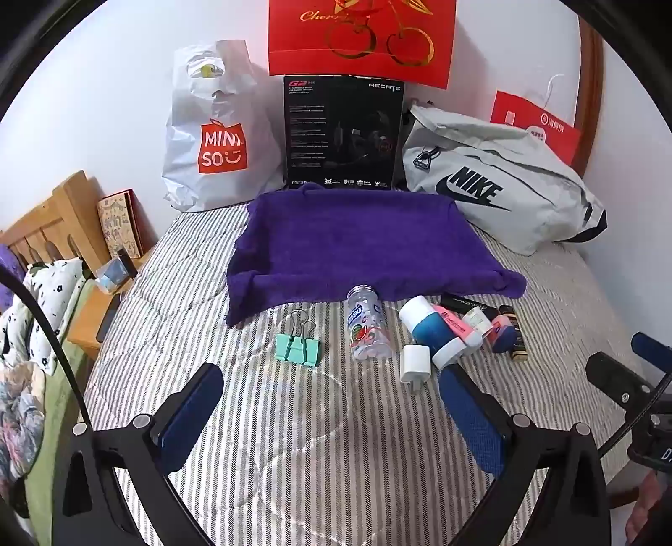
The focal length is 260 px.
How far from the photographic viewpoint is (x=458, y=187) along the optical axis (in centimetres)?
39.0

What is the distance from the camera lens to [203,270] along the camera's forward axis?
334mm

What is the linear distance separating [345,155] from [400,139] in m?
0.12

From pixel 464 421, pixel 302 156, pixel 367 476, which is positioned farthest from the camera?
pixel 302 156

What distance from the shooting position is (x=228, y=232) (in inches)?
15.45

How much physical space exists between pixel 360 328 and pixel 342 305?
58mm

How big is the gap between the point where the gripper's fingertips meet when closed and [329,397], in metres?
0.11

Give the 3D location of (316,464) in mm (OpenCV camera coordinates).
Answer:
(-13, 142, 178)

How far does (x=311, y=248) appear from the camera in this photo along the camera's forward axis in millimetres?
355

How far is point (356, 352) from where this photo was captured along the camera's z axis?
0.24 meters

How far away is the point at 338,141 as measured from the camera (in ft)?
1.36

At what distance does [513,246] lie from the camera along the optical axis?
0.37 m

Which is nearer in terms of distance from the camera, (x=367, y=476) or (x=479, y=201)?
(x=367, y=476)

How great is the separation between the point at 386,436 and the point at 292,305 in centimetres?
17.3

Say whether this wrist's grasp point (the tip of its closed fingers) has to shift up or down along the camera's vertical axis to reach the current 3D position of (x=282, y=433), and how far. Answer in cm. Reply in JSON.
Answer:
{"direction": "down", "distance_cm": 8.7}

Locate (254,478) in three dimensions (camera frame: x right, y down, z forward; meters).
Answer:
(-0.064, 0.155, 0.166)

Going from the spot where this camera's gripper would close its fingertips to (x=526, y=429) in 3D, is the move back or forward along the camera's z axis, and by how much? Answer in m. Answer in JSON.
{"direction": "back", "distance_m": 0.075}

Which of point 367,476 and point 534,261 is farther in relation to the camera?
point 534,261

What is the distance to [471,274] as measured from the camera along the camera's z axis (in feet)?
0.92

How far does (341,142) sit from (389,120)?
0.10 m

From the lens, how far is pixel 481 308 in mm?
279

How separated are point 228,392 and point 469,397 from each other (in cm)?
21.3

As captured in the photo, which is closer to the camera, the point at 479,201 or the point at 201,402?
the point at 201,402

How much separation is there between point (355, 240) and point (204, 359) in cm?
25.7

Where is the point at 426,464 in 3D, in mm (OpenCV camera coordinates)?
(81, 148, 174)

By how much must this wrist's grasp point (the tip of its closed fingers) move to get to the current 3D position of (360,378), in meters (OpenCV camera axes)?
(0.027, 0.048, 0.104)

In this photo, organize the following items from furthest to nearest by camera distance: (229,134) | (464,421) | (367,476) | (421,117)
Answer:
(421,117) → (229,134) → (367,476) → (464,421)
